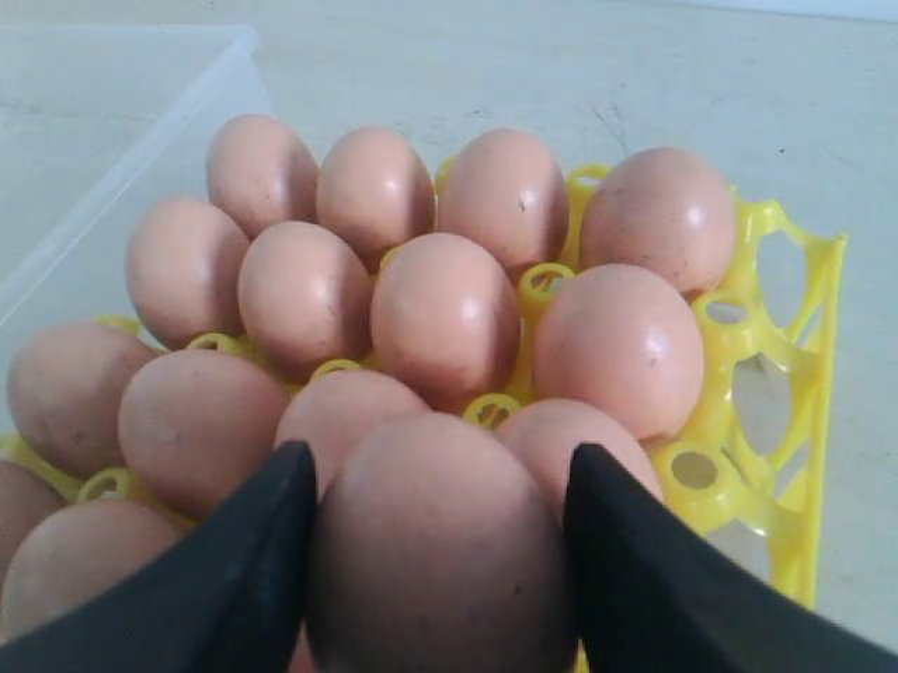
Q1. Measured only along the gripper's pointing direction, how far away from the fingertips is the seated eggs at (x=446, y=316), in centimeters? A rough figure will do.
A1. roughly 6 cm

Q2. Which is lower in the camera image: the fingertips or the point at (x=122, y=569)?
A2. the point at (x=122, y=569)

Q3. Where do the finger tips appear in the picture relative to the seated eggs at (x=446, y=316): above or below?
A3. below

